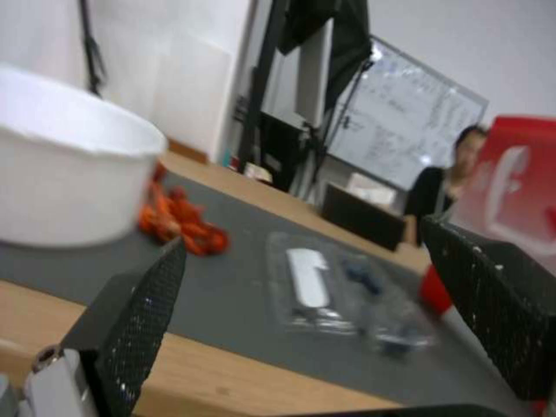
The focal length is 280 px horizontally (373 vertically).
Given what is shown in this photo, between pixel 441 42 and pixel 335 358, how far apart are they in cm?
273.9

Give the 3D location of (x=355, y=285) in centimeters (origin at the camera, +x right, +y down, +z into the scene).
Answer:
(12.6, 9.0, 45.6)

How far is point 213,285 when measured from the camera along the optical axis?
0.33 m

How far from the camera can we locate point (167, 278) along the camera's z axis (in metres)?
0.10

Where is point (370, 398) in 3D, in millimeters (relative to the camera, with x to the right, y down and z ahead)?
(91, 136, 272)

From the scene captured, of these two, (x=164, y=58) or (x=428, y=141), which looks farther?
(x=428, y=141)

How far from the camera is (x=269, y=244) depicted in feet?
1.52

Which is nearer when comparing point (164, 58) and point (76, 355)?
point (76, 355)

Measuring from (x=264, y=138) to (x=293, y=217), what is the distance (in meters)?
1.95

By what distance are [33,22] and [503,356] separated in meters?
0.96

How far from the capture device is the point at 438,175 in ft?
6.22

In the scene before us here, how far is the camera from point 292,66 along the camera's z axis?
2.46m

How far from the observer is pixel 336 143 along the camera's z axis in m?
2.44

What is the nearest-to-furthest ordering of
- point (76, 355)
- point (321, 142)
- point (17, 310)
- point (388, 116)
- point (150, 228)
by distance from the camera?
point (76, 355), point (17, 310), point (150, 228), point (321, 142), point (388, 116)

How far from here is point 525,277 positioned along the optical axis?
0.08 m

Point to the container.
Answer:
(347, 295)

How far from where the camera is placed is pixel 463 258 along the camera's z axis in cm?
9.3

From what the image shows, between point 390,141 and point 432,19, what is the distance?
81.3 centimetres
